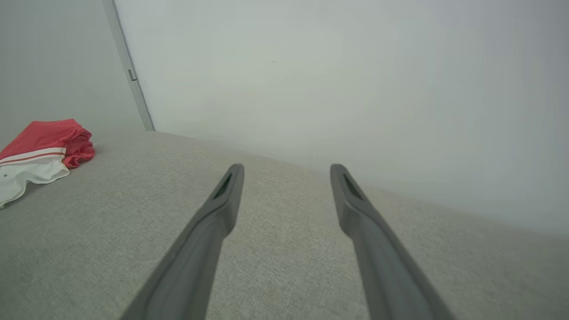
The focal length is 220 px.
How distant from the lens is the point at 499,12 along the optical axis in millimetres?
295

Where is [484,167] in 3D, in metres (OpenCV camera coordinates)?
(0.368, 0.018, 0.383)

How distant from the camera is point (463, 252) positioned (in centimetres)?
22.8

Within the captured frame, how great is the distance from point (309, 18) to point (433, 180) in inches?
16.04

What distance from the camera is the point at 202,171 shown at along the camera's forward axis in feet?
1.203

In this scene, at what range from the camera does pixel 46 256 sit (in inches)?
8.56

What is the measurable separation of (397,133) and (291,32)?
29.7 cm

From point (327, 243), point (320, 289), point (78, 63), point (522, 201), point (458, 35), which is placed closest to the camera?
point (320, 289)

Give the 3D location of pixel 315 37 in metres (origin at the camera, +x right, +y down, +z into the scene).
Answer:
(0.063, -0.238, 0.425)

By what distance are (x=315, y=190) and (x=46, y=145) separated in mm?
481

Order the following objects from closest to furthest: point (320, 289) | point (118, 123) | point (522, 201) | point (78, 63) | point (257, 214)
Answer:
point (320, 289) → point (257, 214) → point (522, 201) → point (78, 63) → point (118, 123)

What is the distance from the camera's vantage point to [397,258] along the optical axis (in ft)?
0.202

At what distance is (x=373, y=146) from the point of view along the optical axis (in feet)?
1.516

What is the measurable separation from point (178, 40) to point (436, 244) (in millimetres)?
712

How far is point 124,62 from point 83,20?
0.474 feet

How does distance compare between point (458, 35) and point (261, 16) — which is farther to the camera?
point (261, 16)

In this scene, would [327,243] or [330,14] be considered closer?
[327,243]

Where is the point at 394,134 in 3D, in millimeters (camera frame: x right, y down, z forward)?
(223, -45, 432)

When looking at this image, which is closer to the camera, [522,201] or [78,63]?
[522,201]

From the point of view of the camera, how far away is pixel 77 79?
60.1 cm

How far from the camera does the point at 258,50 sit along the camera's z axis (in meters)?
0.492

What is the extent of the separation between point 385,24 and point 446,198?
35.9 centimetres

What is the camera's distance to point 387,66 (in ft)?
1.279
